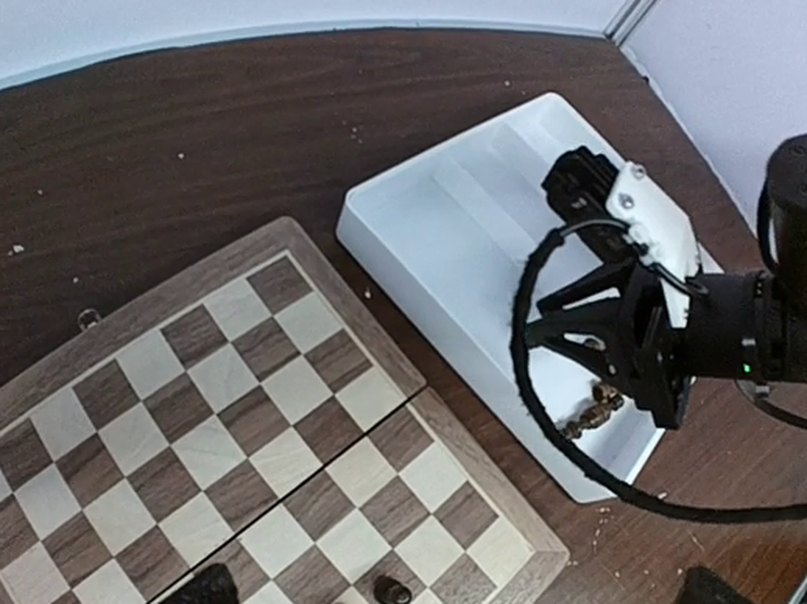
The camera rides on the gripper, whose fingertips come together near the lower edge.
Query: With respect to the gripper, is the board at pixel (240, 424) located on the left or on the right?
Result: left
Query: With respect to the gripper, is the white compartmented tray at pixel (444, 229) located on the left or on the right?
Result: left
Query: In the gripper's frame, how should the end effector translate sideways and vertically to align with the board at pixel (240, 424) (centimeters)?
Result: left 11.8 cm and down 6.9 cm
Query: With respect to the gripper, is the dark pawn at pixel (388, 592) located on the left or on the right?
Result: left
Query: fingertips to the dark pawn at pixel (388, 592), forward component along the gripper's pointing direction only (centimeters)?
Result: 10.3 cm
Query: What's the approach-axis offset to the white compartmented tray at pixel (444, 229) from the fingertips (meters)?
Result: 0.332 m
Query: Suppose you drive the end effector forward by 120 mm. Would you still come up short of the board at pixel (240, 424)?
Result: yes
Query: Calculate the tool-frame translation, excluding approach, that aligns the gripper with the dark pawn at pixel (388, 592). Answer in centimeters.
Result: left 3.5 cm and down 13.4 cm
